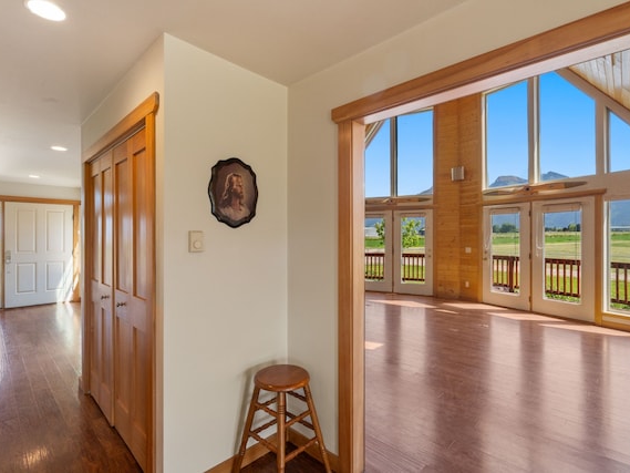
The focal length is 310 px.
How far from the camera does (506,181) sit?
257 inches

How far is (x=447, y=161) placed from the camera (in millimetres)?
7278

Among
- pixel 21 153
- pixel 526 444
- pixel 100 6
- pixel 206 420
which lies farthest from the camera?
pixel 21 153

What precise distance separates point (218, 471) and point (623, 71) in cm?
601

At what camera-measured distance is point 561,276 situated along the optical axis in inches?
229

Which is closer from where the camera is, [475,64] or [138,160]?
[475,64]

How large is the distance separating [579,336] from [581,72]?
4.25m

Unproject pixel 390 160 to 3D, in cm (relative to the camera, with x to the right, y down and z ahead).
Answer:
(193, -197, 818)

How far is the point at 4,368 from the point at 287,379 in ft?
11.7

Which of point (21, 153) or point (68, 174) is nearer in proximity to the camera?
point (21, 153)

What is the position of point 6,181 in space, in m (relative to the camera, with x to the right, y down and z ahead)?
(-5.96, -1.07, 5.83)

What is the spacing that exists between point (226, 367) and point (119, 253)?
3.76ft

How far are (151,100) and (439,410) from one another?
3022 millimetres

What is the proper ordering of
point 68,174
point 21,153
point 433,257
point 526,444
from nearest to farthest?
1. point 526,444
2. point 21,153
3. point 68,174
4. point 433,257

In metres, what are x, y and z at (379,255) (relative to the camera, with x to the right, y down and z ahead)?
(1.69, 0.50, 8.42)

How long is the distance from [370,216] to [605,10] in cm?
731

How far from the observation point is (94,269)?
2.68 m

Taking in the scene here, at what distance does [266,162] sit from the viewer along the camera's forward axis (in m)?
2.11

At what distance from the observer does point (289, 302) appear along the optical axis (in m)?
2.22

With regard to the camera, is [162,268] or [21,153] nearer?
[162,268]

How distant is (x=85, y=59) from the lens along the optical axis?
1.81 metres

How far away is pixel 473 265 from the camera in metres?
6.91

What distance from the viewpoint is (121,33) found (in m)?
1.59
